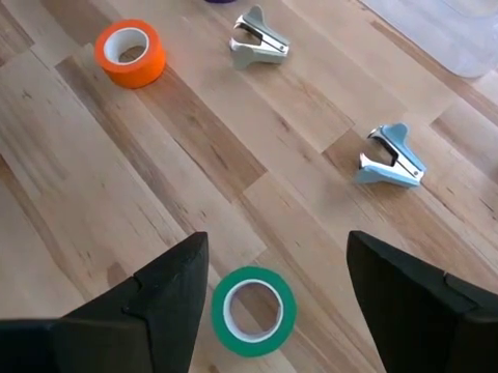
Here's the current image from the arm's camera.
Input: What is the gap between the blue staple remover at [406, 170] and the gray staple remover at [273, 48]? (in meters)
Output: 0.11
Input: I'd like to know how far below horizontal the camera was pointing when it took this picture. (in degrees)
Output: 72
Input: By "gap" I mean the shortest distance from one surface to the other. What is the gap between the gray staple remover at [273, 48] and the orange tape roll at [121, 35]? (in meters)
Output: 0.06
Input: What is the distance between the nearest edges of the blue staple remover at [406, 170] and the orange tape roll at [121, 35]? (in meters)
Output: 0.20
